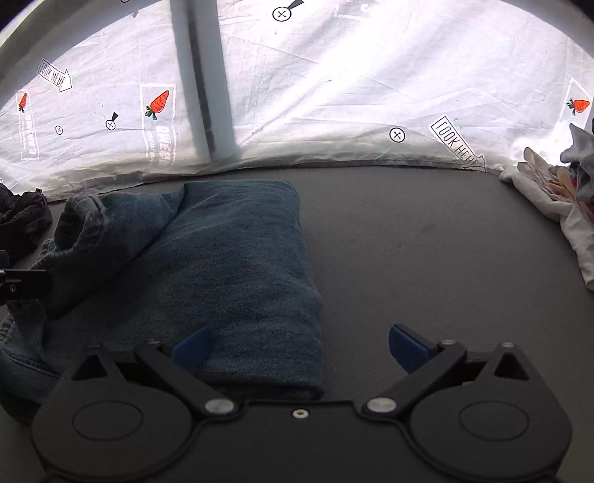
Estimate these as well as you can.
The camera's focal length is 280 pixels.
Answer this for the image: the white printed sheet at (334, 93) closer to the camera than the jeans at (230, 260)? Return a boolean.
False
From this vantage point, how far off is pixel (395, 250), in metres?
It's about 0.279 metres away.
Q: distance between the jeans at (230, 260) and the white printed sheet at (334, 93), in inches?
Around 14.6 inches.
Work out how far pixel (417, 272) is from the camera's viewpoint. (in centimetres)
It's roughly 25.3 centimetres from the lens.
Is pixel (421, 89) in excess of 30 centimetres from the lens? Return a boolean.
True
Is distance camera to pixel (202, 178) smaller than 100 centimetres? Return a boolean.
True
